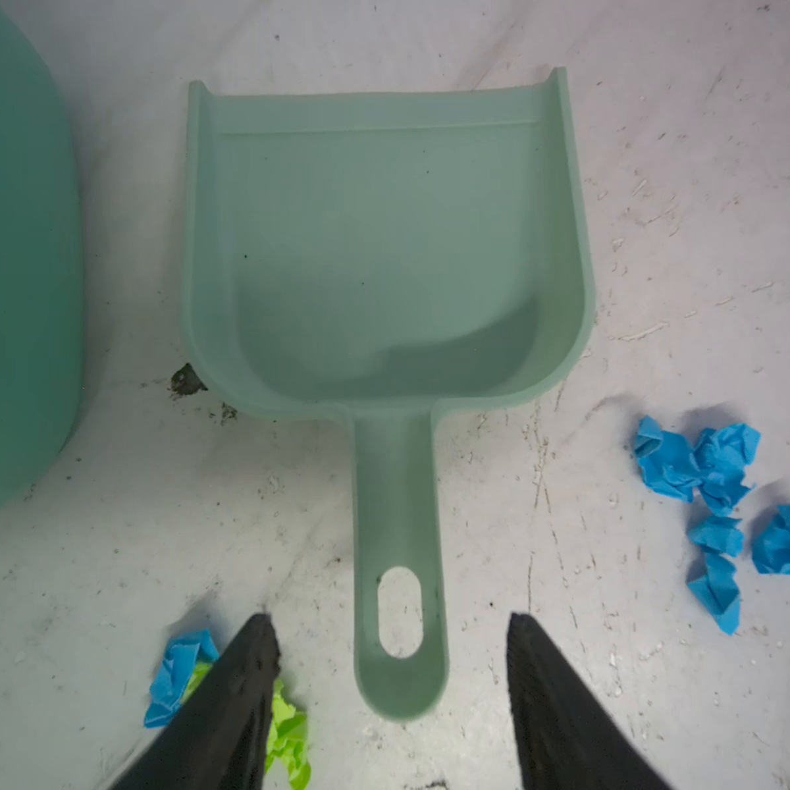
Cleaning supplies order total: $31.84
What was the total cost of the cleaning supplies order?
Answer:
$31.84
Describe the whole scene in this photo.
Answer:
A pale green dustpan lies on a scuffed, whitish surface with its handle pointing toward two dark gripper fingers. Crumpled blue scraps sit to the right, and a blue and a yellow-green scrap are at the lower left. Part of a rounded green object shows at the left edge.
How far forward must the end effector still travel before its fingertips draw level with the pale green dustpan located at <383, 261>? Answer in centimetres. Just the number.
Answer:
11.9
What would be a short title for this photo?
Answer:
Green dustpan among crumpled scraps
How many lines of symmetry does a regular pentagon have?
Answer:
A regular pentagon has five lines of symmetry.
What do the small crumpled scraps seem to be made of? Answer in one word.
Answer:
Paper
